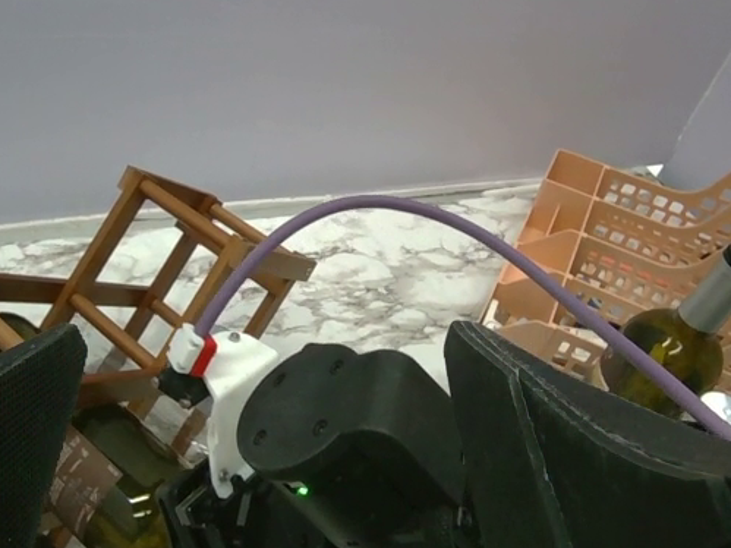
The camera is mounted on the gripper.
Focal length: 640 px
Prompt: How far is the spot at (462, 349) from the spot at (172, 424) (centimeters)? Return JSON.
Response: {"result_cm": 45.4}

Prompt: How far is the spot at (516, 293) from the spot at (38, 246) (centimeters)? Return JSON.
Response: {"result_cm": 55.4}

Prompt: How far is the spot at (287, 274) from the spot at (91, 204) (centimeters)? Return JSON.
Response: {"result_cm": 36.8}

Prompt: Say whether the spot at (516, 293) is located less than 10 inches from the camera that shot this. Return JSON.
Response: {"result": false}

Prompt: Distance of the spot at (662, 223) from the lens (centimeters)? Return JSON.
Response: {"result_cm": 81.4}

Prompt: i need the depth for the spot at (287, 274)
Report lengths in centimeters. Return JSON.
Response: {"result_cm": 51.8}

